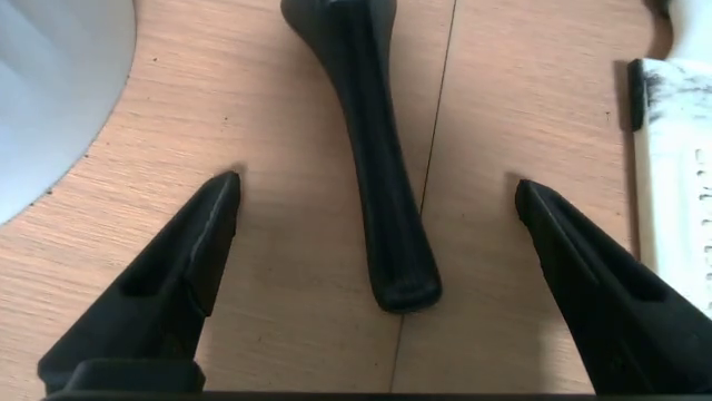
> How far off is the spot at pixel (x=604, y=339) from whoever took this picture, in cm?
Approximately 8.1 cm.
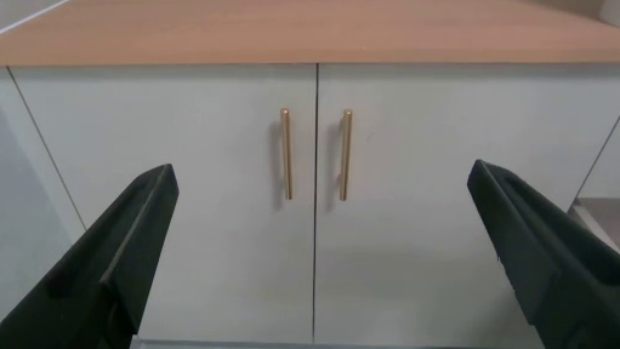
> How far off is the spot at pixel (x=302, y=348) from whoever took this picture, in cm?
Approximately 90.8 cm.
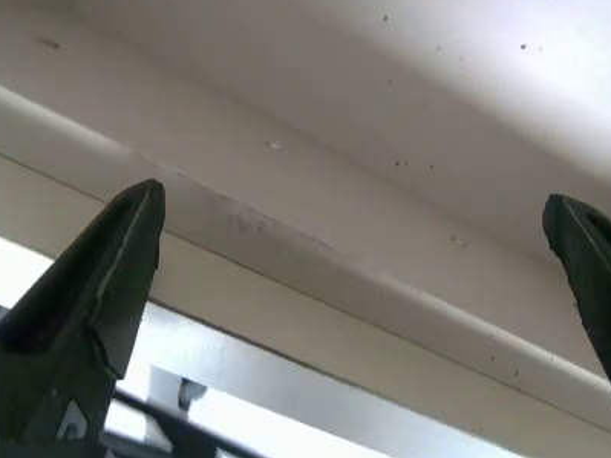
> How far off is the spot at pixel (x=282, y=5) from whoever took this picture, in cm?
Approximately 23.8 cm.
